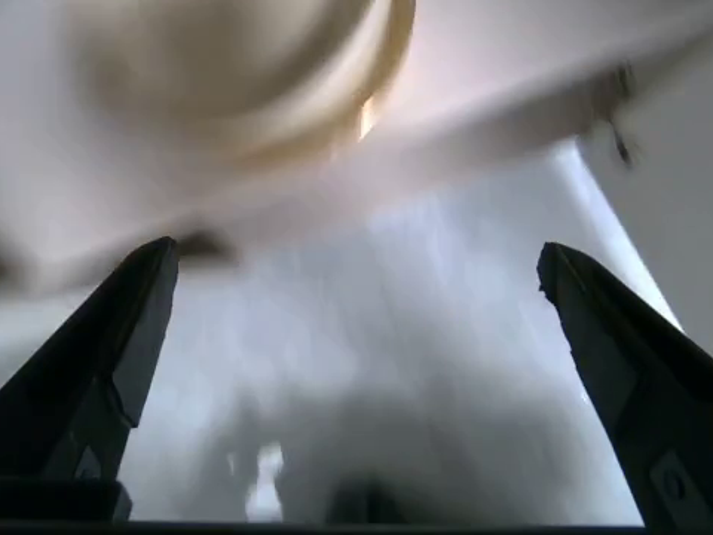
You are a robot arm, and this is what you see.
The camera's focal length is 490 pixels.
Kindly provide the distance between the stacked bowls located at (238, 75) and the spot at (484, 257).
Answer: Roughly 44.2 centimeters
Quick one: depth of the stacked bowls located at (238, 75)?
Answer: Roughly 26.0 centimeters
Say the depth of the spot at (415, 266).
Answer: Roughly 65.0 centimeters
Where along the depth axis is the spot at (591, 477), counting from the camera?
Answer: Roughly 62.0 centimeters
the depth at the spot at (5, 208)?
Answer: Roughly 29.8 centimeters
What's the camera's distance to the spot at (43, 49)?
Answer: Roughly 28.3 centimeters
